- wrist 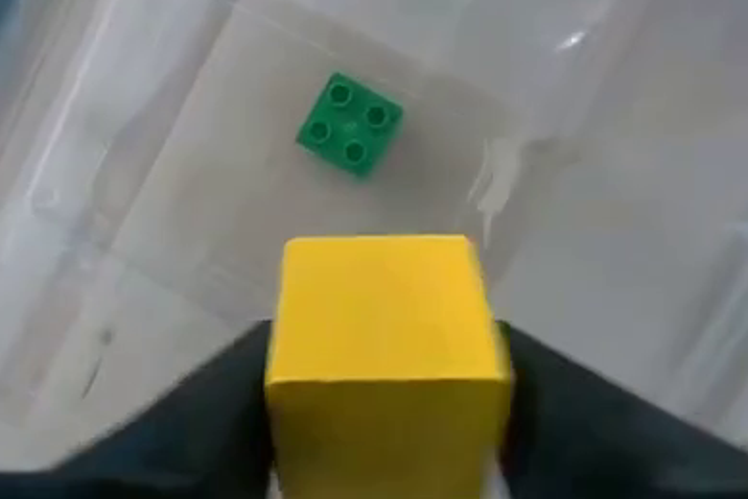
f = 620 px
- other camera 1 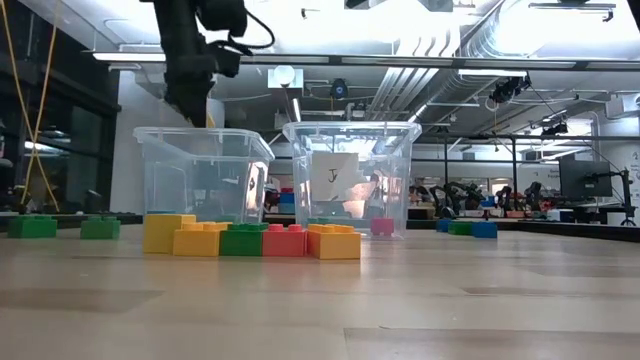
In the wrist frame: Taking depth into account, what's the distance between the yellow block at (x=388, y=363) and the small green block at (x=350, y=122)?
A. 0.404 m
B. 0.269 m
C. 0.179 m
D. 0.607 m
C
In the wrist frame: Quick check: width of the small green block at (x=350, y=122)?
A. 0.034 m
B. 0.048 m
A
